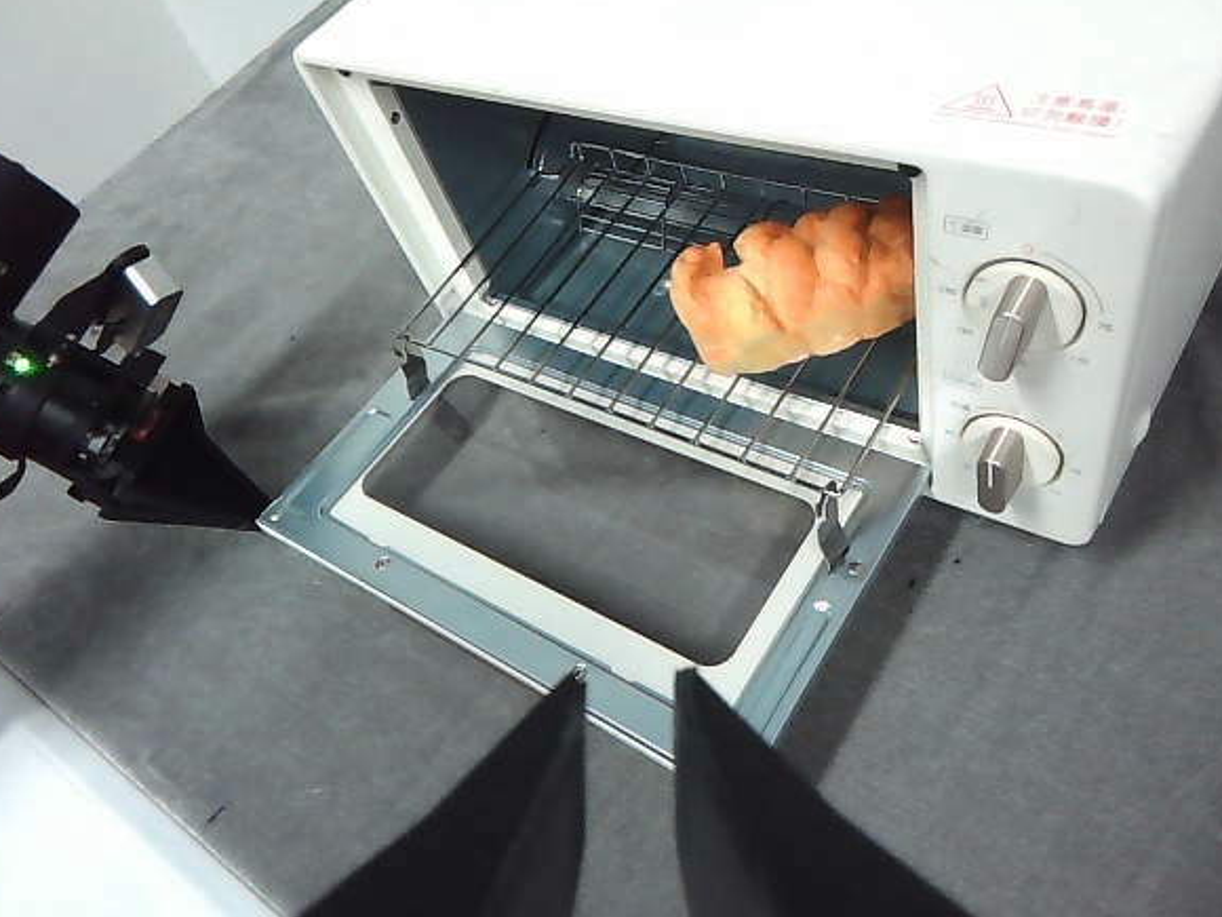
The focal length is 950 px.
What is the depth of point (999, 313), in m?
0.287
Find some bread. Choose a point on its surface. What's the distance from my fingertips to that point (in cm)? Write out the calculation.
Where the fingertips would meet: at (633, 704), depth ≈ 12.3 cm
Bread: at (799, 287), depth ≈ 38.3 cm
Forward = object depth - fingertip depth = 38.3 - 12.3 = 26.0 cm
Right of the fingertips ≈ 6.9 cm
Down from the fingertips ≈ -10.5 cm
Total distance = √(forward² + right² + down²) = √(26.0² + 6.9² + (-10.5)²) = 28.9 cm
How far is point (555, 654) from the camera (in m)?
0.413
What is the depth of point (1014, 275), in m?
0.288
